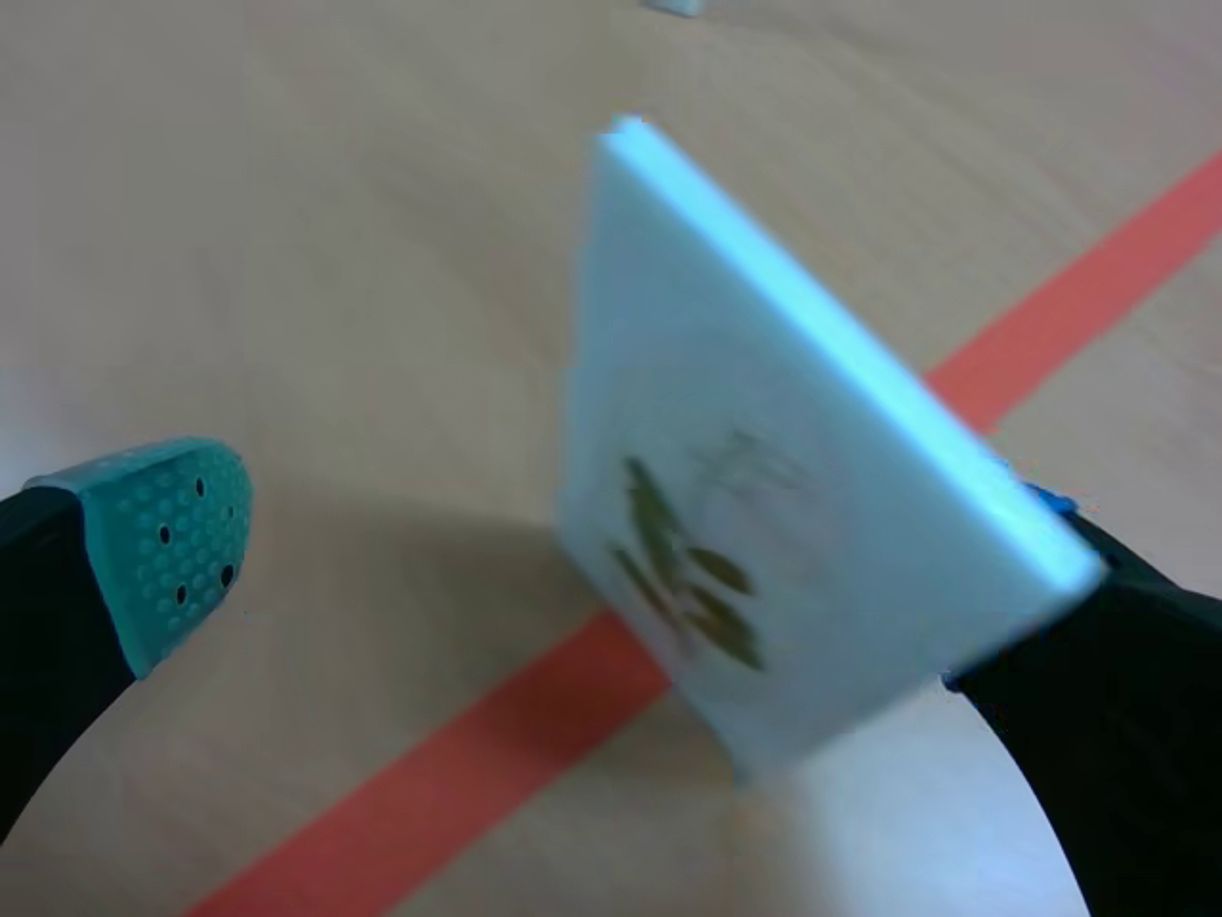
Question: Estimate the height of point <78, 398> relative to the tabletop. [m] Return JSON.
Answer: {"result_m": 0.000}

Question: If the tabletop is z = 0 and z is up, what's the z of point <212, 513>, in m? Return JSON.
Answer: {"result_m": 0.057}

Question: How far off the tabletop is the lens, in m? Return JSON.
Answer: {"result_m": 0.153}

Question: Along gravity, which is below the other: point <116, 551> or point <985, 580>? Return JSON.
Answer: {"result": "point <116, 551>"}

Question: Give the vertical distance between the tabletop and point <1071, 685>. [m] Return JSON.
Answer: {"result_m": 0.078}

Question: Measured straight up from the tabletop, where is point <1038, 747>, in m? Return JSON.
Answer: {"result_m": 0.069}

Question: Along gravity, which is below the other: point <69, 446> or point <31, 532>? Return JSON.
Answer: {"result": "point <69, 446>"}

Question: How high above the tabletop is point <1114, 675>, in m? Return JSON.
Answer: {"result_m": 0.085}

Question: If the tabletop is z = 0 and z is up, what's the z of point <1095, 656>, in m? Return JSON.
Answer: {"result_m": 0.083}

